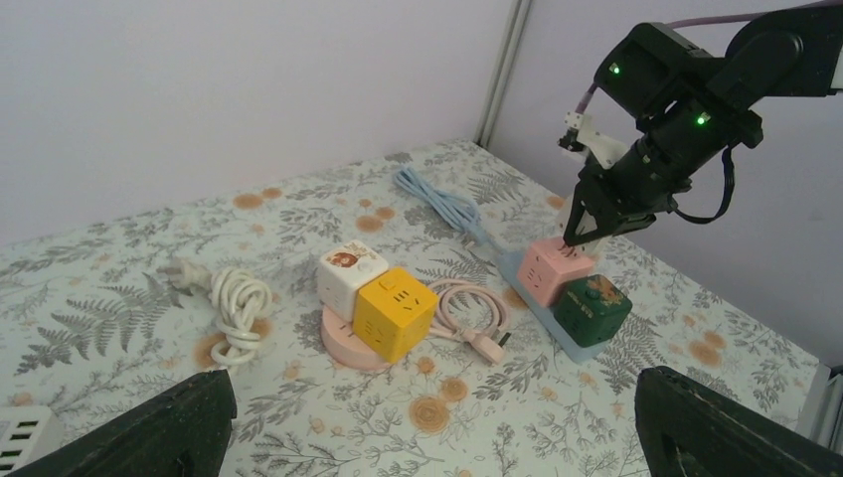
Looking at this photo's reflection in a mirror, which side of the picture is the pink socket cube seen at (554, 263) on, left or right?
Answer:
left
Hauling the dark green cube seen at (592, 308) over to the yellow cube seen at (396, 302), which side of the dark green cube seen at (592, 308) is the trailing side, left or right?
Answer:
right
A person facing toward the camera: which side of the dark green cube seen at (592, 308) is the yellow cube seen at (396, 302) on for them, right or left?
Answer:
right
